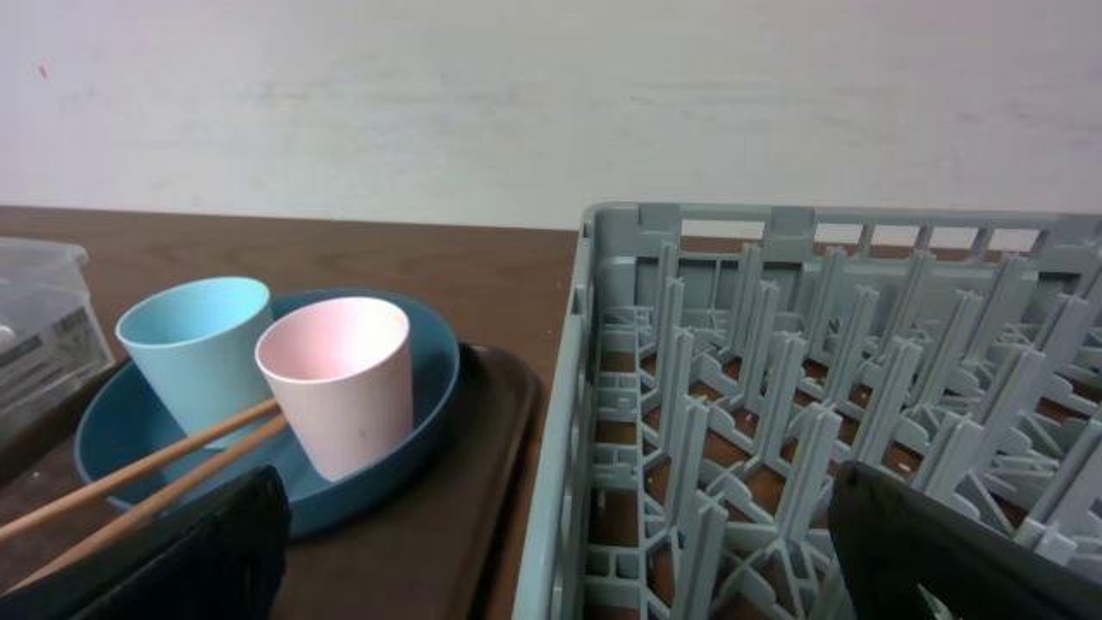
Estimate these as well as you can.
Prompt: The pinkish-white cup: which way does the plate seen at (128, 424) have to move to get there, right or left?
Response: right

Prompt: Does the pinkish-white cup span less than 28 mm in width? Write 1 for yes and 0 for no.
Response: 0

